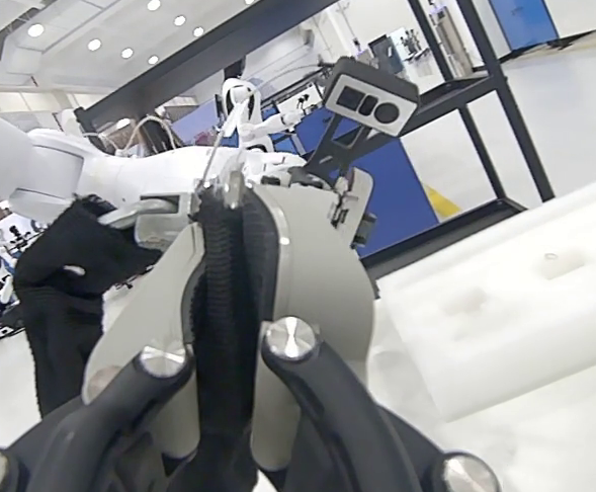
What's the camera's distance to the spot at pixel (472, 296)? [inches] Measured from the camera, the spot at pixel (472, 296) is 18 inches away.
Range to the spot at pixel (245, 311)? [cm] The range from the camera to the spot at pixel (245, 311) is 11 centimetres.
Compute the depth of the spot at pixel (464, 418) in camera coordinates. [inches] The spot at pixel (464, 418) lies at roughly 15 inches from the camera.
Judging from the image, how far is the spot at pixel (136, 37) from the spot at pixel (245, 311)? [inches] The 3D distance between the spot at pixel (136, 37) and the spot at pixel (245, 311) comes to 273 inches.
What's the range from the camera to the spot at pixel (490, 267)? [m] Measured from the camera, the spot at pixel (490, 267) is 0.50 metres away.
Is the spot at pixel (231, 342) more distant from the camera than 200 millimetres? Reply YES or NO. NO
